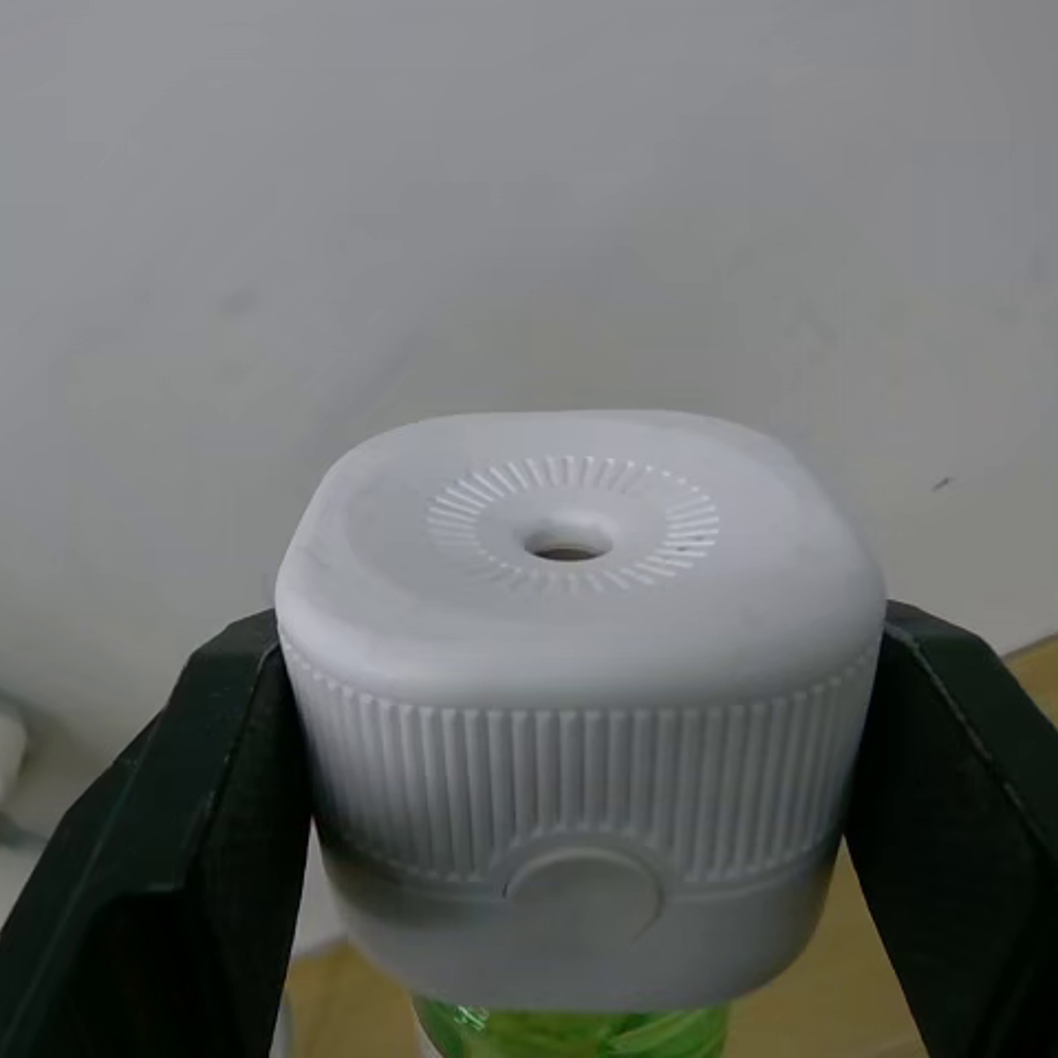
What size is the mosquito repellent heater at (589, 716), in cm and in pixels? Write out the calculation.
Actual span: about 6.3 cm
Edges: (565, 413), (613, 1013)
Span in pixels = sqrt((613 - 565)^2 + (1013 - 413)^2) = 602 px
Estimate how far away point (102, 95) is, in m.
0.206
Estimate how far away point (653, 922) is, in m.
0.072
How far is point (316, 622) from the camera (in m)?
0.069
